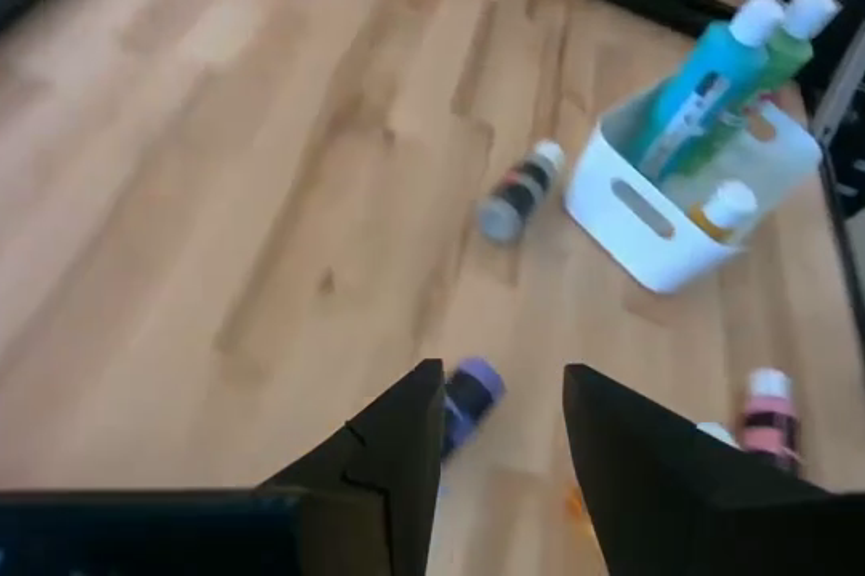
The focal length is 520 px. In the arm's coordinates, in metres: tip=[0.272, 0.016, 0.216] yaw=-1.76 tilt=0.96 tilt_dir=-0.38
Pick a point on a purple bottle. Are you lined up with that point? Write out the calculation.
Purple bottle: pixel (470, 397)
Spot straight below the gripper: (374, 538)
Gap right in the picture ≈ 0.043 m
Gap up in the picture ≈ 0.071 m
Picture right, in the arm's axes = (cos(yaw), sin(yaw)) = (cos(-1.76), sin(-1.76)) = (-0.188, -0.982)
Picture up, in the arm's axes = (-sin(yaw), cos(yaw)) = (0.982, -0.188)
Move = gap right · picture right + gap up · picture up = 0.043 · (-0.188, -0.982) + 0.071 · (0.982, -0.188) = (0.062, -0.056) m
Goal = tip + move = (0.272, 0.016) + (0.062, -0.056) = (0.334, -0.040) m
Distance to move = √(0.062² + (-0.056)²) = 0.084 m
Lined up (within 0.02 m)? 0.084 ≥ 0.02, so no
